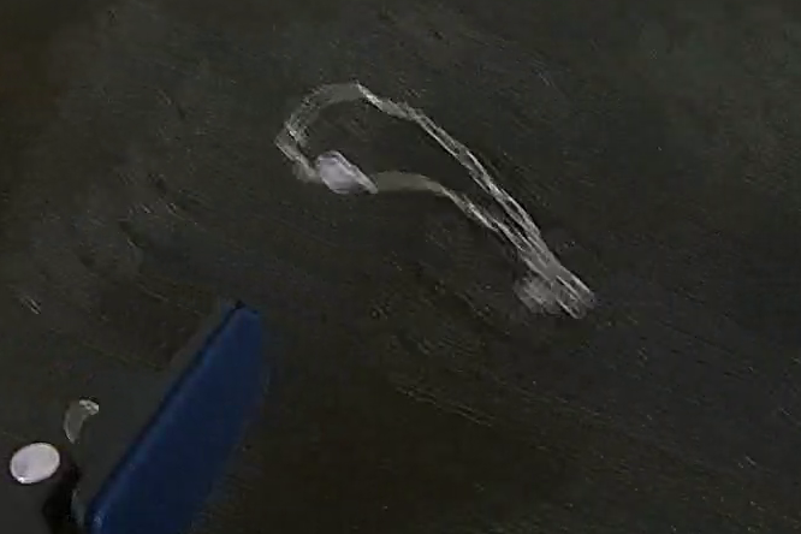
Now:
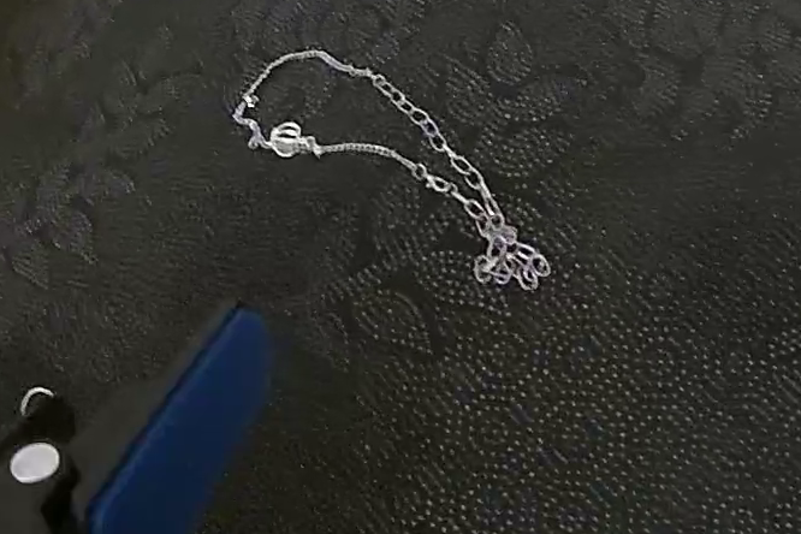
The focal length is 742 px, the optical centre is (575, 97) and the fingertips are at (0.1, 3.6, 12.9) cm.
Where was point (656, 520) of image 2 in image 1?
[688, 515]
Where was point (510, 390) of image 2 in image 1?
[553, 402]
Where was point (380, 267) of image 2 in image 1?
[433, 295]
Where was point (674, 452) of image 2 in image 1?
[701, 458]
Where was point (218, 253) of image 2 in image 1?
[273, 282]
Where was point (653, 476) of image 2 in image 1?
[684, 479]
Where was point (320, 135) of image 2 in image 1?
[371, 173]
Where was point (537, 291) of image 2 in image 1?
[583, 318]
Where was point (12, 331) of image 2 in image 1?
[59, 353]
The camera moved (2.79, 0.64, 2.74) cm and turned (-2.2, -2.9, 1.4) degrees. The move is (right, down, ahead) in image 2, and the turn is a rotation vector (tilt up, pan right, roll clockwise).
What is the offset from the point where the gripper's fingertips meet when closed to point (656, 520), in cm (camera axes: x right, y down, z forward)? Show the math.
Match in image 1: (688, 515)
Lens distortion: too large to triangulate
Depth by eye ≈ 17.8 cm
Right of the camera ≈ 2.2 cm
Down from the camera ≈ 11.6 cm
Offset = (right, down, depth) − fingertips = (2.2, 11.6, 17.8) − (0.1, 3.6, 12.9) = (2.1, 8.0, 4.9) cm
Is that point where the fingertips would close? no
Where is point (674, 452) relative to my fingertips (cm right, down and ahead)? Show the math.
Match in image 1: (701, 458)
Lens distortion: too large to triangulate
Depth by eye ≈ 19.0 cm
Right of the camera ≈ 2.8 cm
Down from the camera ≈ 10.0 cm
Offset = (right, down, depth) − fingertips = (2.8, 10.0, 19.0) − (0.1, 3.6, 12.9) = (2.7, 6.4, 6.1) cm
Is that point where the fingertips would close? no
